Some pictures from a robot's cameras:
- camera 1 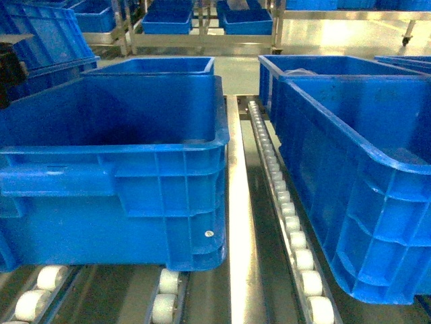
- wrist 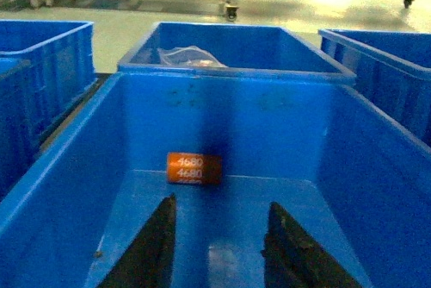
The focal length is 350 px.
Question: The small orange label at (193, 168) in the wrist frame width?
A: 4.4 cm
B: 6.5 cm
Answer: A

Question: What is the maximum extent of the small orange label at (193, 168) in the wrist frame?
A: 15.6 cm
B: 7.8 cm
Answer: B

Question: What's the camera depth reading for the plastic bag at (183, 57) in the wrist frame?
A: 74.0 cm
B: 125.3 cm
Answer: A

